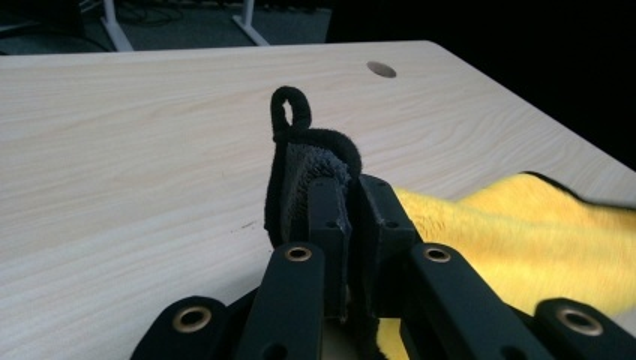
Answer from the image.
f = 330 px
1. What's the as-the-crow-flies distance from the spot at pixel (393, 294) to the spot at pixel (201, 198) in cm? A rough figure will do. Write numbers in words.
Twenty centimetres.
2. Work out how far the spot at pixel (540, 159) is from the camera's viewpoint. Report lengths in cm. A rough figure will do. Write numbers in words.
Forty-four centimetres.
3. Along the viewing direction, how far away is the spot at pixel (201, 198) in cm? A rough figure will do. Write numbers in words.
Twenty-four centimetres.
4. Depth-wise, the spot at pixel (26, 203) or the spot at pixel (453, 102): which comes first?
The spot at pixel (26, 203).
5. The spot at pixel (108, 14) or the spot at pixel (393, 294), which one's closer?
The spot at pixel (393, 294).
